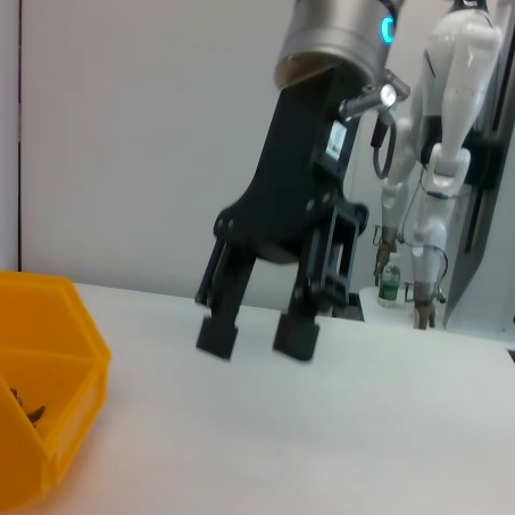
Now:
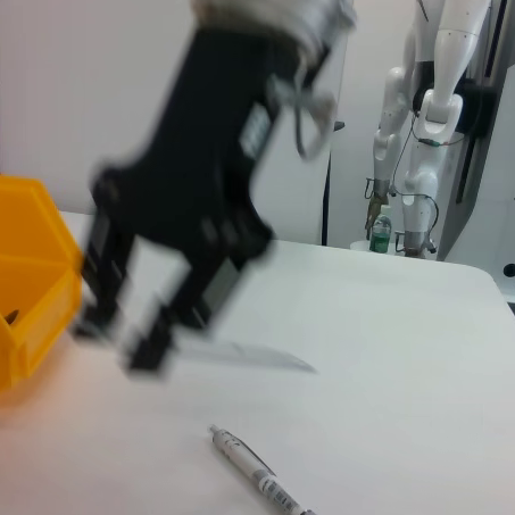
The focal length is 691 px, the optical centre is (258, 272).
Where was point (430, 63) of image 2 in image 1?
[437, 117]
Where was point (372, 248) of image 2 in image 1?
[381, 295]
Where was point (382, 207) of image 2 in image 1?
[391, 255]
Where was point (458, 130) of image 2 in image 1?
[466, 182]
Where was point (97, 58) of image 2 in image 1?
[118, 138]
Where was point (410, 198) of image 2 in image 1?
[420, 249]
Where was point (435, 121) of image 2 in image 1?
[444, 174]
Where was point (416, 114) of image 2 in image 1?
[424, 166]
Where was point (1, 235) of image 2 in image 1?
[30, 332]
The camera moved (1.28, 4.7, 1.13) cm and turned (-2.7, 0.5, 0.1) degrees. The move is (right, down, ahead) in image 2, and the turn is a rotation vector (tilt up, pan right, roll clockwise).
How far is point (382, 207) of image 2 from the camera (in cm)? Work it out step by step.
Same point in image 1: (391, 255)
Lens distortion: small
With the camera's turn undone = (391, 255) rotated by (2.7, -0.5, -0.1) degrees = (385, 222)
Parallax in y = 222 - 207 = 15 px
Pixels from centre = 222 - 272 = -50 px
Depth = (focal length · move down - pixels from centre · move ahead) / parallax = (691 · 4.7 - (-50) · 1.13) / 15 = (3247.7 - (-56.5)) / 15 = 3304.2 / 15 = 220.3 cm
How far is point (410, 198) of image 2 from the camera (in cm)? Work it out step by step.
Same point in image 1: (420, 249)
Lens distortion: small
With the camera's turn undone = (420, 249) rotated by (2.7, -0.5, -0.1) degrees = (414, 216)
Parallax in y = 216 - 198 = 18 px
Pixels from centre = 216 - 272 = -56 px
Depth = (focal length · move down - pixels from centre · move ahead) / parallax = (691 · 4.7 - (-56) · 1.13) / 18 = (3247.7 - (-63.28)) / 18 = 3310.98 / 18 = 183.9 cm
